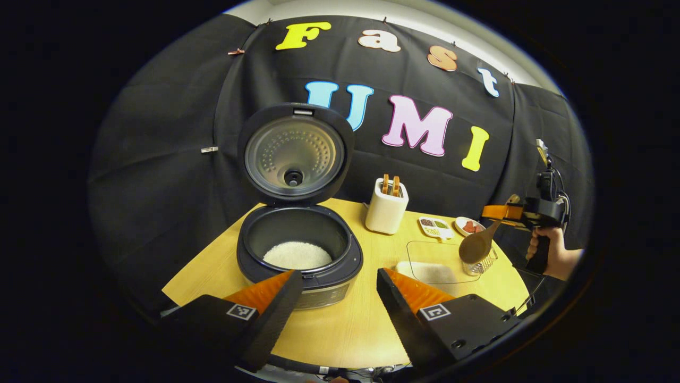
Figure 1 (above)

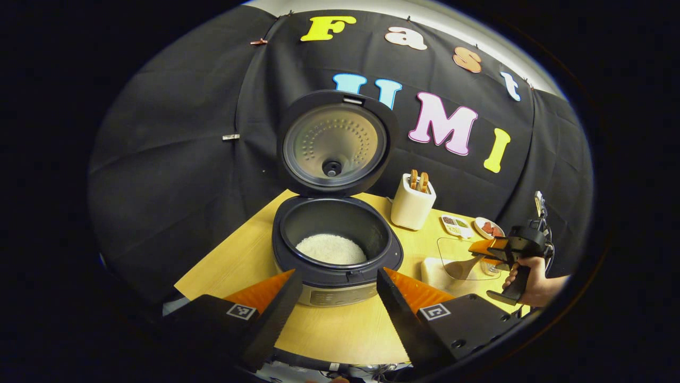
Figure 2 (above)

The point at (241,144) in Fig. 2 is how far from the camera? 75.5 cm.
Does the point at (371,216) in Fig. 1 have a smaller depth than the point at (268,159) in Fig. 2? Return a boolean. True
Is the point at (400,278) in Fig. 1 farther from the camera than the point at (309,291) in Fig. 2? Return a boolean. False
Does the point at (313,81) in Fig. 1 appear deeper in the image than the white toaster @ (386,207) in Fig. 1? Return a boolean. True
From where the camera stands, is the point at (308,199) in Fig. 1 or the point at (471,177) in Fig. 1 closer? The point at (308,199) in Fig. 1.
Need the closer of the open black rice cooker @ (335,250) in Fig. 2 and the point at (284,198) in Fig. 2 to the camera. The open black rice cooker @ (335,250) in Fig. 2.
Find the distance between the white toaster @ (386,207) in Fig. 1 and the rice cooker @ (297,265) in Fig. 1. 35.4 cm.
